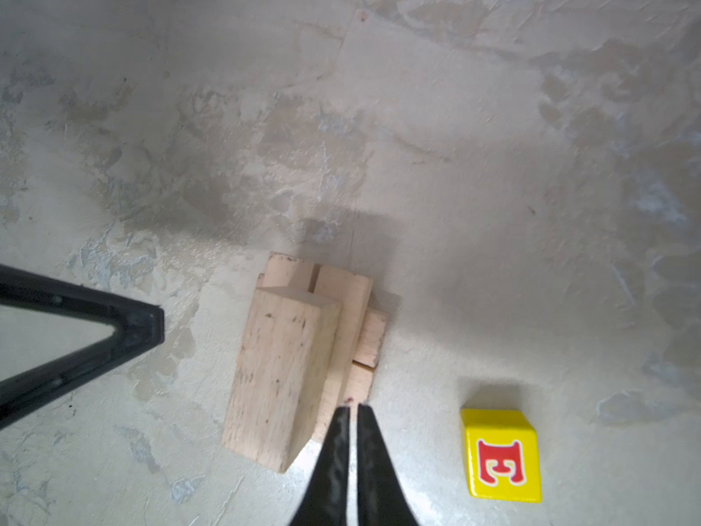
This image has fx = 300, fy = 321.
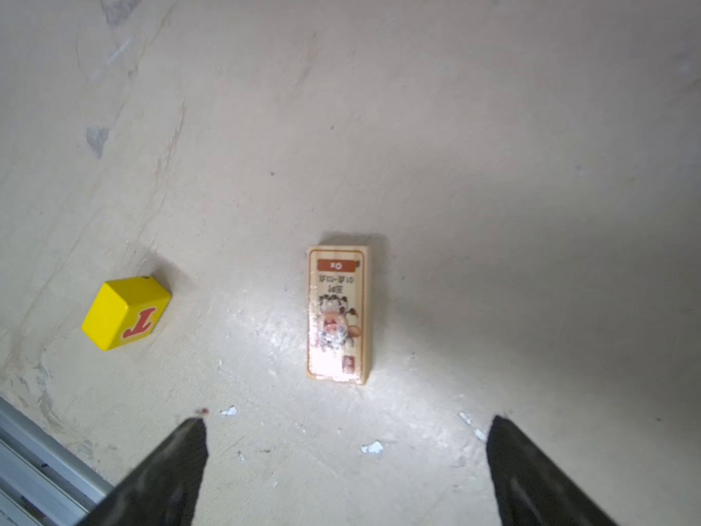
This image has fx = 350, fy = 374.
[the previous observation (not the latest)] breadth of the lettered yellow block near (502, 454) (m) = 0.030
